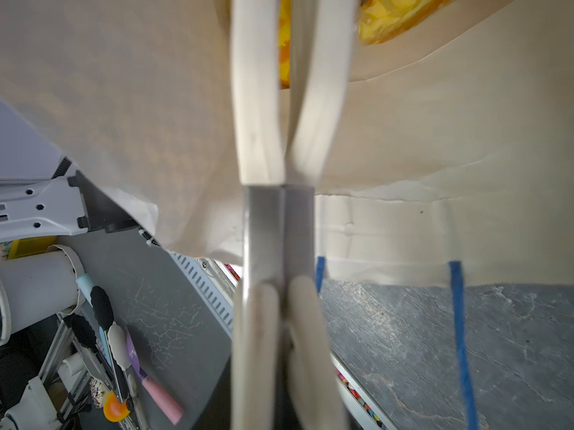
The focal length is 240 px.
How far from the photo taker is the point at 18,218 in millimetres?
234

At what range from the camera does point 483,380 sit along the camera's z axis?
0.926ft

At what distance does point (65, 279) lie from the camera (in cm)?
52.9

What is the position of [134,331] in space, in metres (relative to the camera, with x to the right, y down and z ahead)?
(-0.331, 0.237, 0.514)

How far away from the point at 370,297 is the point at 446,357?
0.10m

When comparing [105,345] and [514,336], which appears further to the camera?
[105,345]

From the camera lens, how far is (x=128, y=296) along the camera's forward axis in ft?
1.67

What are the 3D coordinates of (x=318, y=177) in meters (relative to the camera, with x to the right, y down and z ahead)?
(0.009, -0.010, 0.067)

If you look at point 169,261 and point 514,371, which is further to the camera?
point 169,261

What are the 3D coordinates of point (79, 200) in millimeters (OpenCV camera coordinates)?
(-243, -16, 268)

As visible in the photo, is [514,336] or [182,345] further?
[182,345]

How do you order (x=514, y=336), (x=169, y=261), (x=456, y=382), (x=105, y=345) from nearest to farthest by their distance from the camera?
(x=514, y=336) < (x=456, y=382) < (x=169, y=261) < (x=105, y=345)

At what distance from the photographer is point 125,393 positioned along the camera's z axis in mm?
501

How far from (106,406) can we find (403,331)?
2.036ft

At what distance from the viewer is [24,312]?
46.2 cm

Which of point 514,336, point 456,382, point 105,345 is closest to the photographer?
point 514,336

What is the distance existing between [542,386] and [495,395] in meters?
0.04

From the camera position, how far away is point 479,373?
282 millimetres

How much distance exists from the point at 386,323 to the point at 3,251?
0.79 m

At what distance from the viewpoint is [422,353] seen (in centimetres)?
30.2

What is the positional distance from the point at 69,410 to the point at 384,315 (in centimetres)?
85.5

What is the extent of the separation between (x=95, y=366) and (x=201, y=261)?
1.295ft

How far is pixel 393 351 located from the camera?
31.4 centimetres
